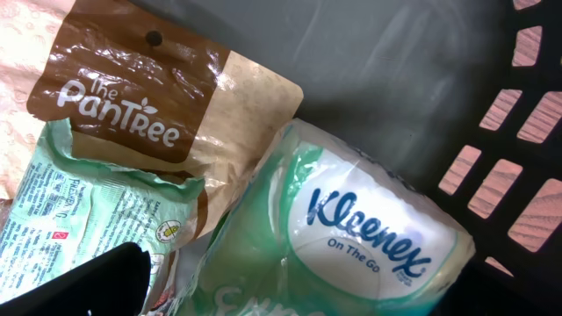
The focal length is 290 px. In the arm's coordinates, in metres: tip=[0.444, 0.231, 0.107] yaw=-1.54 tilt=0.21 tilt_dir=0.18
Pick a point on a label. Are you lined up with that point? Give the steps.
Label: pixel (373, 247)
Where the gripper would land: (285, 181)
Error right in the image ≈ 0.023 m
Error up in the image ≈ 0.020 m, ignoring height (the point only appears below the landing spot because of the viewpoint)
Image right, in the arm's axes = (cos(yaw), sin(yaw)) = (cos(-1.54), sin(-1.54)) = (0.031, -1.000)
Image up, in the arm's axes = (-sin(yaw), cos(yaw)) = (1.000, 0.031)
Move = error right × image right + error up × image up = 0.023 × (0.031, -1.000) + 0.020 × (1.000, 0.031) = (0.021, -0.022) m
Goal = tip + move = (0.444, 0.231) + (0.021, -0.022) = (0.465, 0.209) m
Length of the move = √(0.021² + (-0.022)²) = 0.030 m
Lined up (within 0.02 m)? 0.030 ≥ 0.02, so no
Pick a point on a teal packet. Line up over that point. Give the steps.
Teal packet: pixel (90, 205)
Where the gripper would land: (285, 181)
Error right in the image ≈ -0.084 m
Error up in the image ≈ 0.005 m, ignoring height (the point only appears below the landing spot because of the viewpoint)
Image right, in the arm's axes = (cos(yaw), sin(yaw)) = (cos(-1.54), sin(-1.54)) = (0.031, -1.000)
Image up, in the arm's axes = (-sin(yaw), cos(yaw)) = (1.000, 0.031)
Move = error right × image right + error up × image up = -0.084 × (0.031, -1.000) + 0.005 × (1.000, 0.031) = (0.002, 0.084) m
Goal = tip + move = (0.444, 0.231) + (0.002, 0.084) = (0.446, 0.315) m
Length of the move = √(0.002² + 0.084²) = 0.084 m
Already lined up (within 0.02 m)? 0.084 ≥ 0.02, so no
